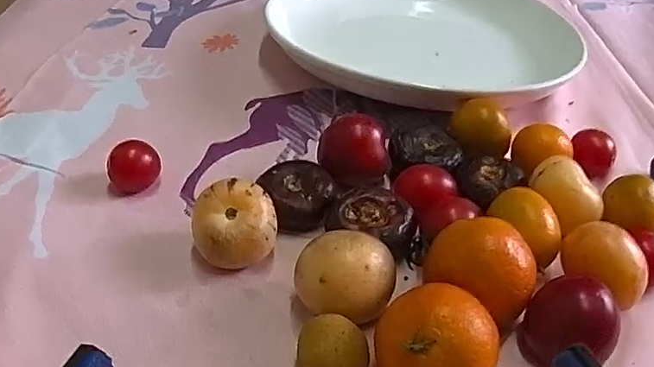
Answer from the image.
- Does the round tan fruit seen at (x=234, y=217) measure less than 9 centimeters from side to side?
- yep
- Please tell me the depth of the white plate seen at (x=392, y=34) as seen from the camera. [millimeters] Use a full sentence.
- Looking through the camera, the white plate seen at (x=392, y=34) is about 433 millimeters away.
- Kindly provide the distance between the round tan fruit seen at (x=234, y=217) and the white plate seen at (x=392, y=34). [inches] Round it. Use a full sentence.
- The white plate seen at (x=392, y=34) lies at a distance from the round tan fruit seen at (x=234, y=217) of about 11 inches.
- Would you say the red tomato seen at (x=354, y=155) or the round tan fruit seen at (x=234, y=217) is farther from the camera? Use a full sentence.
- Of the pair the red tomato seen at (x=354, y=155) and the round tan fruit seen at (x=234, y=217), the one farther out is the red tomato.
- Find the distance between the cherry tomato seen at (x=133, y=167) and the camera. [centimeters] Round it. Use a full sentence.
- The cherry tomato seen at (x=133, y=167) appears at a camera distance of 28 centimeters.
